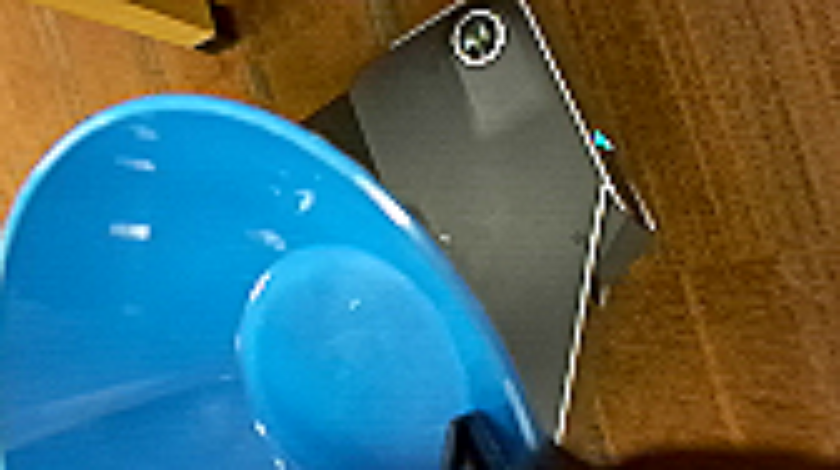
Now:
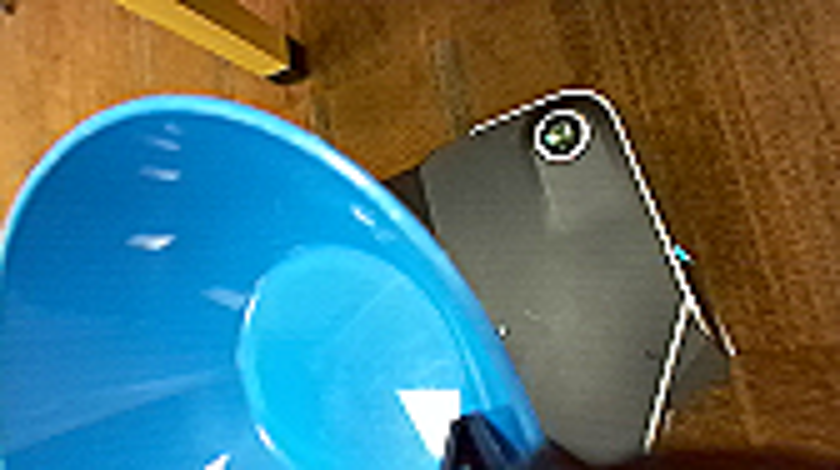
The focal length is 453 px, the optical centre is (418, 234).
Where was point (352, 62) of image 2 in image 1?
[284, 19]
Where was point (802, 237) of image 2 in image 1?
[742, 158]
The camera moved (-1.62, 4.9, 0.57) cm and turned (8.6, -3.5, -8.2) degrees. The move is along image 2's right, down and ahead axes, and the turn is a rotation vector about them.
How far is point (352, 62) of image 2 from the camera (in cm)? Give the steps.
Match in image 1: (284, 19)
Lens distortion: small
Without the rotation = (284, 19) rotated by (-8.6, 3.5, 8.2) degrees = (345, 86)
Disparity in y = 86 - 62 = 24 px
Pixels from centre = 86 - 234 = -148 px
Depth = (focal length * move down - pixels from centre * move ahead) / disparity = (453 * 4.9 - (-148) * 0.57) / 24 = (2219.7 - (-84.36)) / 24 = 2304.06 / 24 = 96.0 cm
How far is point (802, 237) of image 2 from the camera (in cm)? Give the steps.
Match in image 1: (742, 158)
Lens distortion: small
Without the rotation = (742, 158) rotated by (-8.6, 3.5, 8.2) degrees = (787, 275)
Disparity in y = 275 - 237 = 38 px
Pixels from centre = 275 - 234 = 41 px
Depth = (focal length * move down - pixels from centre * move ahead) / disparity = (453 * 4.9 - 41 * 0.57) / 38 = (2219.7 - 23.37) / 38 = 2196.33 / 38 = 57.8 cm
